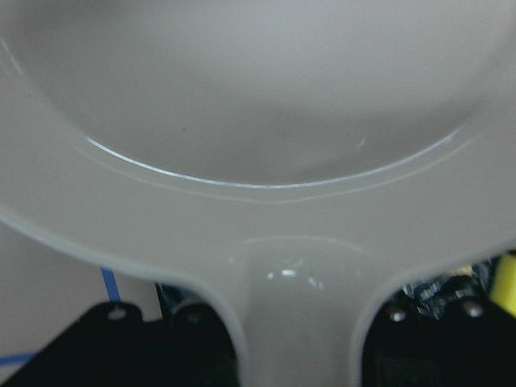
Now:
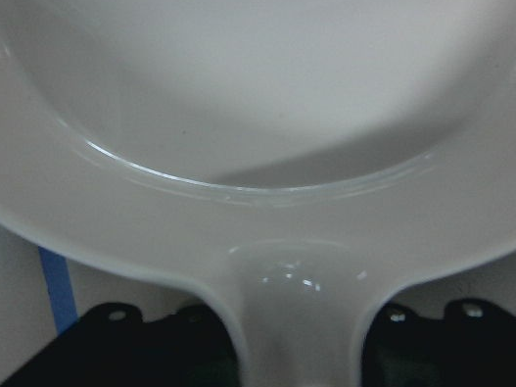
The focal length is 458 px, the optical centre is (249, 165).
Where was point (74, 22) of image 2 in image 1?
out of view
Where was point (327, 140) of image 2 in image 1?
out of view
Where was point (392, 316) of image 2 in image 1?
on the gripper
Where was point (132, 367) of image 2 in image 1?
on the gripper
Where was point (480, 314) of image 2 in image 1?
on the gripper
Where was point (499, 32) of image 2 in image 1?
out of view
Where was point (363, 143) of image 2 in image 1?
out of view
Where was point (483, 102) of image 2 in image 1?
out of view
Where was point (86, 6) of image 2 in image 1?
out of view
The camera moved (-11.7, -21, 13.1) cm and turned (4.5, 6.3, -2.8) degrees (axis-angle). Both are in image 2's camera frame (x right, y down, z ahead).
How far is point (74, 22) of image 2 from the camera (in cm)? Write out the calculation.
Same point in image 1: out of view, so can't triangulate
Depth ≈ 16.4 cm
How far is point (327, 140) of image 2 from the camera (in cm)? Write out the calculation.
Same point in image 1: out of view, so can't triangulate
Depth ≈ 17.5 cm
